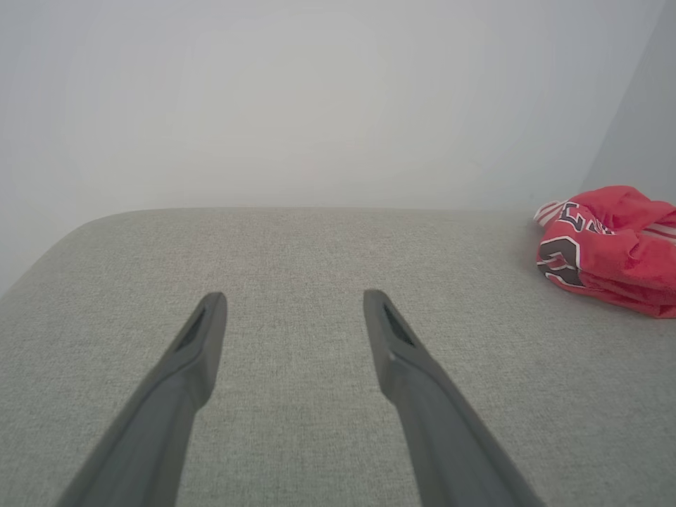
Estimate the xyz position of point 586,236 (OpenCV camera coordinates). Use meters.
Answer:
(0.206, -0.014, 0.307)

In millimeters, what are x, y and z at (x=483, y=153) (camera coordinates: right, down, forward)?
(267, -187, 668)

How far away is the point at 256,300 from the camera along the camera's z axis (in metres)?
0.286

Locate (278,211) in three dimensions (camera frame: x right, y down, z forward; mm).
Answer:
(-77, -54, 438)

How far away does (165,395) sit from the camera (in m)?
0.068

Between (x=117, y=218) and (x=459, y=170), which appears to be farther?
(x=459, y=170)

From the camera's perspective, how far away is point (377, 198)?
67.6 cm

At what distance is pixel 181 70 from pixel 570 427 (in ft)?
2.015

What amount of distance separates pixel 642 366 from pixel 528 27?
54.2cm

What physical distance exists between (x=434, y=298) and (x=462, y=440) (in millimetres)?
243

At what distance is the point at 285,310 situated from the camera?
277 mm

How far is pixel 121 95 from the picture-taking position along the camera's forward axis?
505mm

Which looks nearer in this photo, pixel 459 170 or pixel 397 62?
pixel 397 62

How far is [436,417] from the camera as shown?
71 mm

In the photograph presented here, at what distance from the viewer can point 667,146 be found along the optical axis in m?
0.728

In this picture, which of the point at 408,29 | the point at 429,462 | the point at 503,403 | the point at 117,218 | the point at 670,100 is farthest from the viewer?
the point at 670,100

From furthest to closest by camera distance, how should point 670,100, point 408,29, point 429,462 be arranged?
point 670,100 > point 408,29 > point 429,462

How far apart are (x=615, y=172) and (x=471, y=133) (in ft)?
1.116

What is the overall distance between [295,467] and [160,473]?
0.496ft

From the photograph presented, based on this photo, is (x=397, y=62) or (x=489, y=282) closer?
(x=489, y=282)

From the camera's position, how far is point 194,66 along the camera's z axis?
1.655ft

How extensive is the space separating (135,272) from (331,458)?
0.245m

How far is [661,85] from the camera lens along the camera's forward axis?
0.658m
